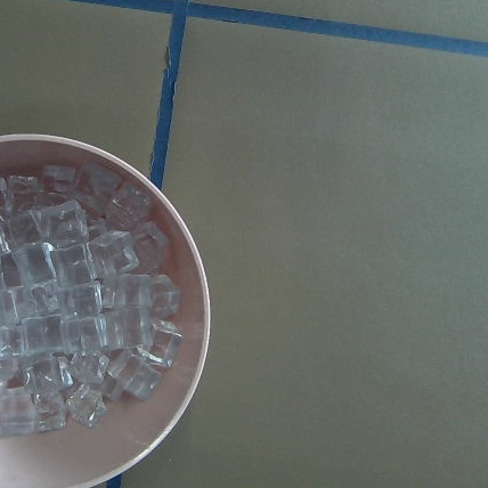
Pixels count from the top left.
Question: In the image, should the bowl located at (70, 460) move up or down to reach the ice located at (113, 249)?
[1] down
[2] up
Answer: 2

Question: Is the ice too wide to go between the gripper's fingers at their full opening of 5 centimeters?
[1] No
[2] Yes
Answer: 1

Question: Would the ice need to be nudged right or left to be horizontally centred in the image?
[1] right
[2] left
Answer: 1

